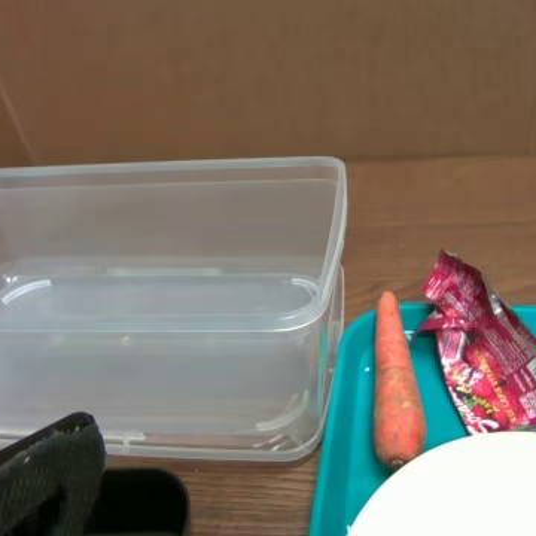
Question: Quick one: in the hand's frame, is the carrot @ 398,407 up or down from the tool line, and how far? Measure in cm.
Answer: 10.9 centimeters down

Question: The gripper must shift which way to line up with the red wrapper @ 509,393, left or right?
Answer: Right

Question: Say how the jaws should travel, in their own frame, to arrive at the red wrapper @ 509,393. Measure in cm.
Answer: 10.1 centimeters right, then 11.3 centimeters down, then 14.6 centimeters forward

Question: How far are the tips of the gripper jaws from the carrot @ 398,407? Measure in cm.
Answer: 17.4 centimeters

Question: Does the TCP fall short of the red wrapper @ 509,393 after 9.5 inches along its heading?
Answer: No

